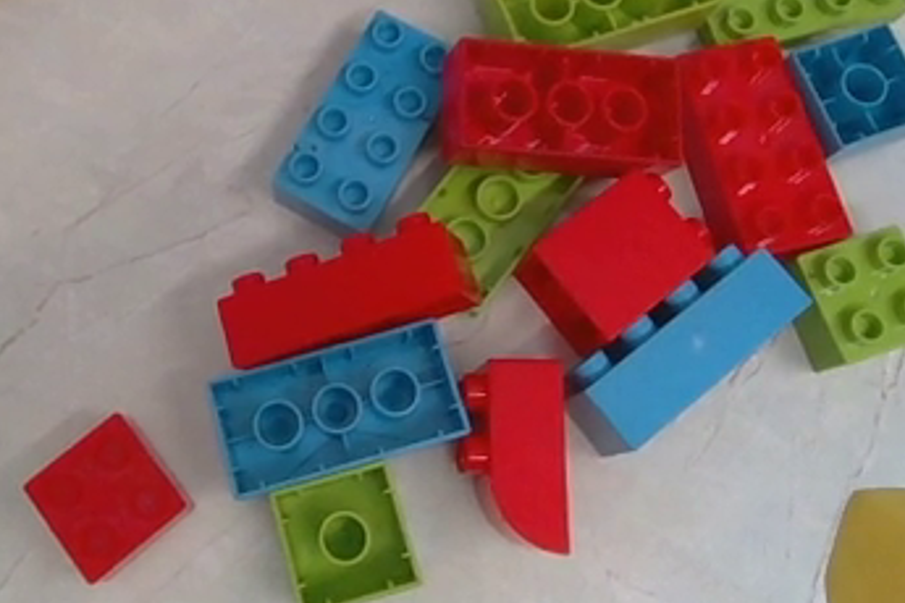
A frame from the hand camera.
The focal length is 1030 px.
**Question:** Moving leftward in the image from the small red square lego near (106, 494), is the gripper heading toward or away from the blue lego near (339, 407)?
(1) away from
(2) toward
**Answer:** (1)

**Question:** If this photo were mirrored by mistake, on which side of the small red square lego near (106, 494) would the blue lego near (339, 407) appear, right or left?
(1) right
(2) left
**Answer:** (2)

